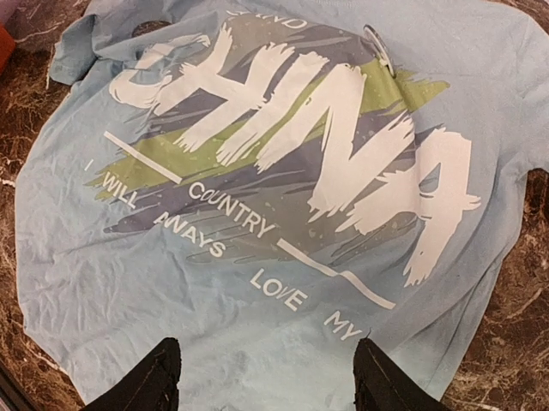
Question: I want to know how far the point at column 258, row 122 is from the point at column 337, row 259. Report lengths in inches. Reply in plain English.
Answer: distance from the point at column 258, row 122 to the point at column 337, row 259 is roughly 4.5 in

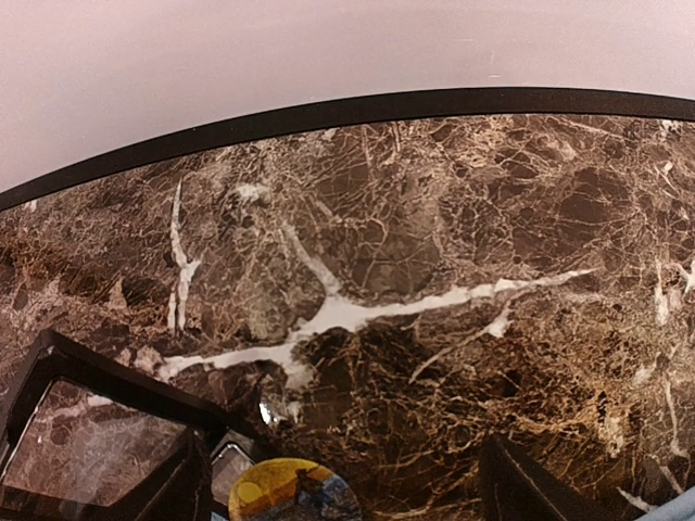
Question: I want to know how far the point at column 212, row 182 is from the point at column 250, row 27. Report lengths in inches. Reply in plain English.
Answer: distance from the point at column 212, row 182 to the point at column 250, row 27 is roughly 2.9 in

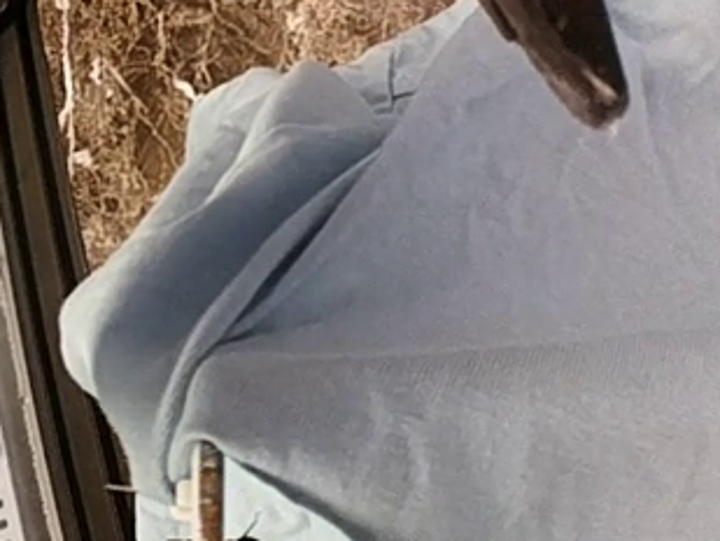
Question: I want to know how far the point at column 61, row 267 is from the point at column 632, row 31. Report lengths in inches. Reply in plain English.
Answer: distance from the point at column 61, row 267 to the point at column 632, row 31 is roughly 10.4 in

